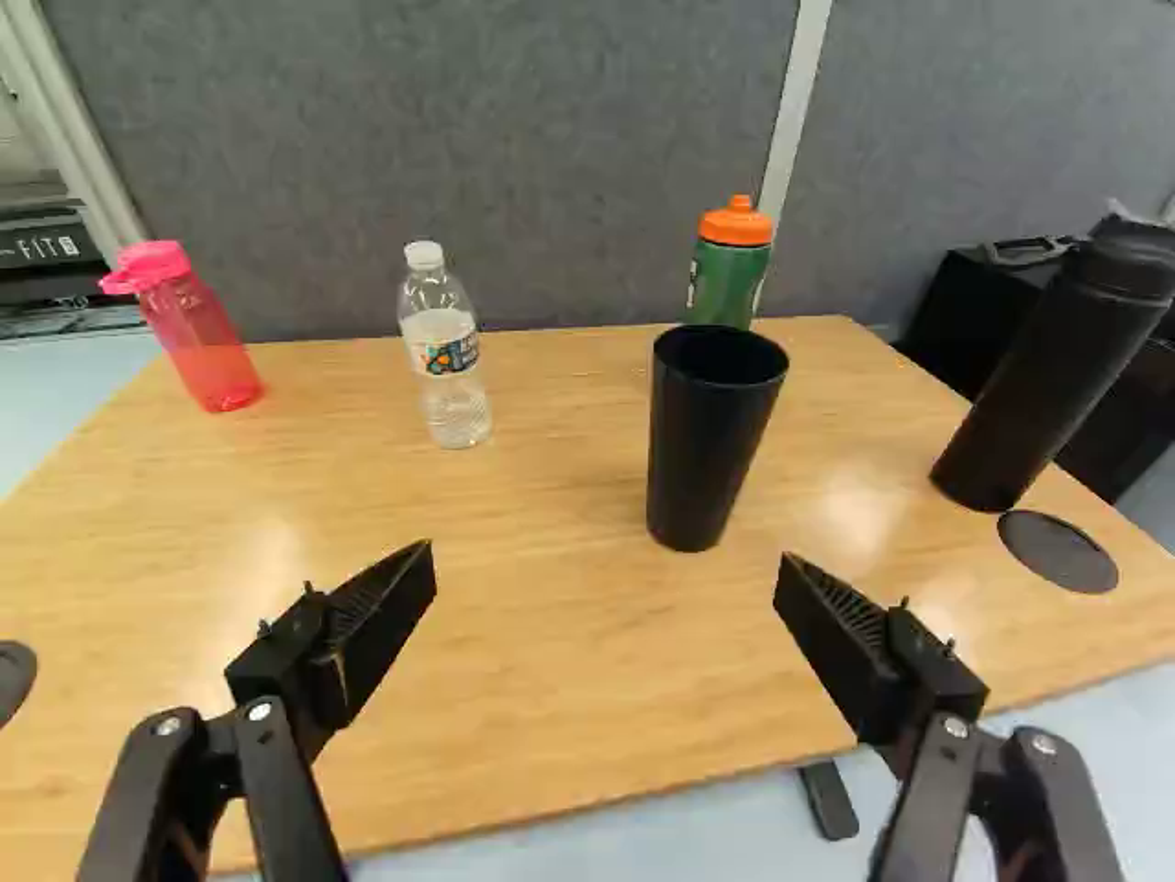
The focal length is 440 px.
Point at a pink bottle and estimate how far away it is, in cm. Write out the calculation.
Location: (190, 331)
Opposite edges: (161, 348), (218, 301)
Size in pixels = √((218 - 161)² + (348 - 301)²) = 74 px
Real size ≈ 7.2 cm
Depth = focal length · real size / size in pixels = 440 · 7.2 / 74 = 42.8 cm
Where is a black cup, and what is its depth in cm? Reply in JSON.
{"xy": [715, 443], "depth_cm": 28.0}
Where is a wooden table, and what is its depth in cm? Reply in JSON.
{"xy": [553, 699], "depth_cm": 27.6}
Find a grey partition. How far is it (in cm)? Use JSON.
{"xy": [443, 149], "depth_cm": 53.8}
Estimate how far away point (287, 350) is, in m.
0.613
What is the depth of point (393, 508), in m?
0.397
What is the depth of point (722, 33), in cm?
51.4
